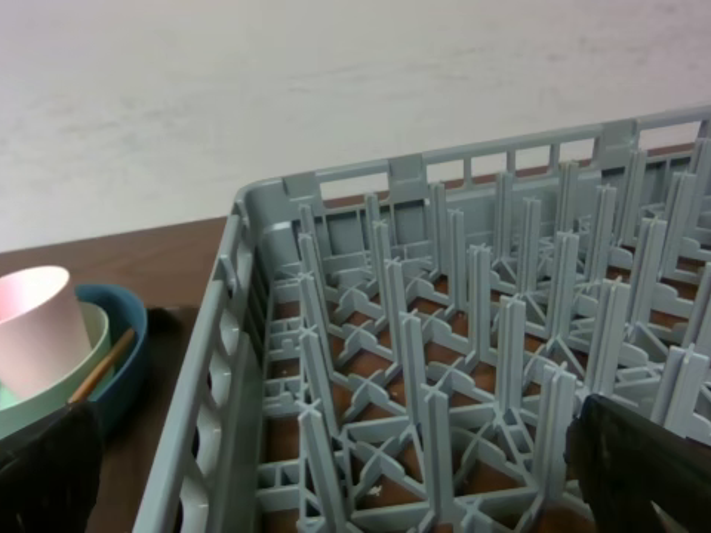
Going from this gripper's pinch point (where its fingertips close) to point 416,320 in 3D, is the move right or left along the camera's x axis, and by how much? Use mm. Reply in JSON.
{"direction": "right", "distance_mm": 36}

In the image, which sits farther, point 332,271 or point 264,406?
point 332,271

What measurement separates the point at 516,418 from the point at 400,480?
7.6 cm

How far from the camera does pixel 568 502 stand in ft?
0.78

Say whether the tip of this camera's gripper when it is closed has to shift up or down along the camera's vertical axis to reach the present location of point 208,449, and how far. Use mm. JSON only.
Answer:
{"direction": "down", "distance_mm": 50}

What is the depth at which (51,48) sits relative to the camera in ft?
1.68

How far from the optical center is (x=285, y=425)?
310mm

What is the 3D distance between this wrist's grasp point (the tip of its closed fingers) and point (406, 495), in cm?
18.4

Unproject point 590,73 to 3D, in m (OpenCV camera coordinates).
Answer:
(0.272, -0.225, 0.570)

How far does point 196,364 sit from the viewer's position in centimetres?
22.5

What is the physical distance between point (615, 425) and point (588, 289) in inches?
12.46

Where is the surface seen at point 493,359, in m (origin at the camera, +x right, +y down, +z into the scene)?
(0.093, 0.062, 0.330)

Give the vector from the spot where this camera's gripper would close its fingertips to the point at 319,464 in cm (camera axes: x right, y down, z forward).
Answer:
(-1.1, 5.3, 11.7)

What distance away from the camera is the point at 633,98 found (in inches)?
23.17

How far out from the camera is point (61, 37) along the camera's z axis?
19.96 inches

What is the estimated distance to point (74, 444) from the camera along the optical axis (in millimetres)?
81

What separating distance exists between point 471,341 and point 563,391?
0.418 feet

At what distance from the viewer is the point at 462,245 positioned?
1.233 feet

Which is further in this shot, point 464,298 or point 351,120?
point 351,120

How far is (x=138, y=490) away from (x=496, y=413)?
8.62 inches

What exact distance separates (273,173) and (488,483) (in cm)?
45.0

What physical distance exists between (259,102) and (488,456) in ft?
1.49

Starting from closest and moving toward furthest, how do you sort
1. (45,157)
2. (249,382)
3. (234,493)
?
1. (234,493)
2. (249,382)
3. (45,157)

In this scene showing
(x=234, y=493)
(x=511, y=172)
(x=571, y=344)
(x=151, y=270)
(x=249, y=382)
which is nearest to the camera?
(x=234, y=493)

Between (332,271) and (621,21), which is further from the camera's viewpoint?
(621,21)

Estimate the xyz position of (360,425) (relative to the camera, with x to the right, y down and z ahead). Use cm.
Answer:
(0.3, 9.4, 28.5)

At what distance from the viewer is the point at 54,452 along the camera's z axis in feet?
0.24
